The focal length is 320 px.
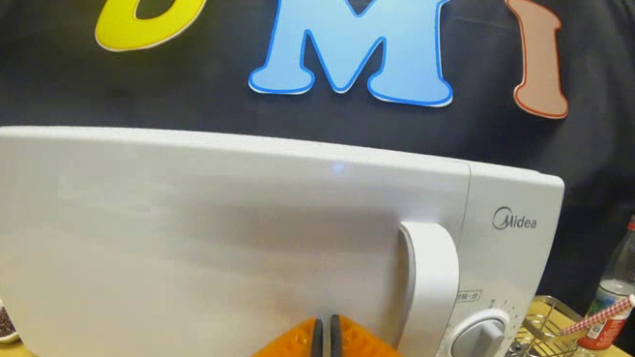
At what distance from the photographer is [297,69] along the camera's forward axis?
0.487m

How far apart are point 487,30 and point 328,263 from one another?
1.921 ft

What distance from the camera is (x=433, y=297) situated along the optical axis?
10.5 centimetres

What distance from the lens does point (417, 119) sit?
48.1cm

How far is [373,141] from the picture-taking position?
48.5 cm

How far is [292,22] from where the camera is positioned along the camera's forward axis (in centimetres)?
48.6

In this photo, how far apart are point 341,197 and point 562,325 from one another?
32.2 cm

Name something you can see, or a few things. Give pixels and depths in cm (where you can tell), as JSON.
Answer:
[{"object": "round knob", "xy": [478, 339], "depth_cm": 13.6}, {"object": "plastic bottle", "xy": [616, 289]}, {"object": "white microwave", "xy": [244, 241], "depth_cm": 12.9}]

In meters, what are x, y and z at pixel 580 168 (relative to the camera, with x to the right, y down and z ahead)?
(0.495, -0.030, 0.447)

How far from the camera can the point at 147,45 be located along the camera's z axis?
1.604 ft

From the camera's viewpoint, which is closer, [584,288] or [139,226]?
[139,226]

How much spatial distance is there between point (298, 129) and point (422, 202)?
0.381m

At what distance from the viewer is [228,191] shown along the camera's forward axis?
12.7 centimetres

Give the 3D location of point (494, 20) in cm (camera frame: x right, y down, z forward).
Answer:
(33.4, -35.6, 46.8)

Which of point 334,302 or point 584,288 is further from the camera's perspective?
point 584,288

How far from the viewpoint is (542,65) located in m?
0.461

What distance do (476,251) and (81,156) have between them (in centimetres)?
19.7
